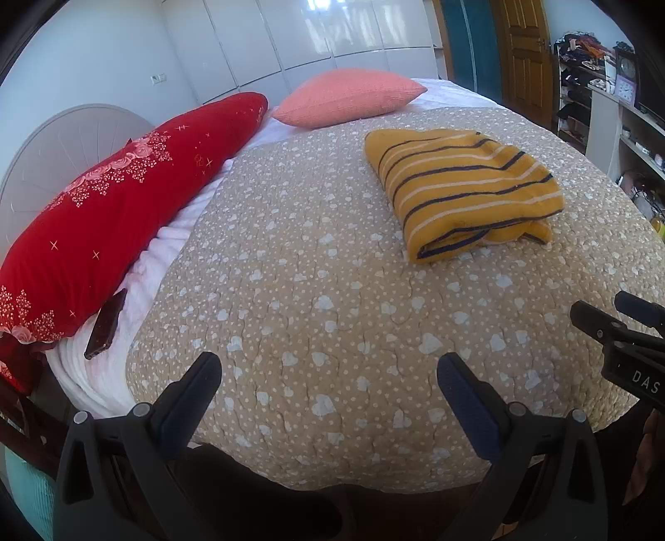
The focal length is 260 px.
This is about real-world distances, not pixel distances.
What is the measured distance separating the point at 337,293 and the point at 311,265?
0.171 ft

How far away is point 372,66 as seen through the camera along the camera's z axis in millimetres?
1533

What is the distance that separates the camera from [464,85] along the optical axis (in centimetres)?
214.0

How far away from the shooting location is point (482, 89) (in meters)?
2.112

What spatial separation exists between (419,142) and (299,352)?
0.278 m

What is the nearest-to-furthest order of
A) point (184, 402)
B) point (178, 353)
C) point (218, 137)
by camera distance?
point (184, 402), point (178, 353), point (218, 137)

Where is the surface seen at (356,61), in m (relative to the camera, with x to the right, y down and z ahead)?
(0.219, -1.767, 1.509)

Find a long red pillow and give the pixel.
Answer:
(108,208)

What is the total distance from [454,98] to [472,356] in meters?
0.899

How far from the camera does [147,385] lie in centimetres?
23.1

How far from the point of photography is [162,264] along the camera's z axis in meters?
0.389

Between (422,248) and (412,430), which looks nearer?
(412,430)

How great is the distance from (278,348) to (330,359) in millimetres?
50

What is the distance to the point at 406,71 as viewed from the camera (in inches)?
60.34

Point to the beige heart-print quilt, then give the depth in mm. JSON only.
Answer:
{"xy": [316, 308], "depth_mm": 236}

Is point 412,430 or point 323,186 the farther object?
point 323,186

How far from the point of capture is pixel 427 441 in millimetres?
149

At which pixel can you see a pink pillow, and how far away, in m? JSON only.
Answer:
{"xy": [349, 98], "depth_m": 0.550}

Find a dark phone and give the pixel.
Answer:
(106, 325)

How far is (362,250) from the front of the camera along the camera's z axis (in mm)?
273

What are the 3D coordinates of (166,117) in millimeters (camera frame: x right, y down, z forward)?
(-1287, -1269, 1407)
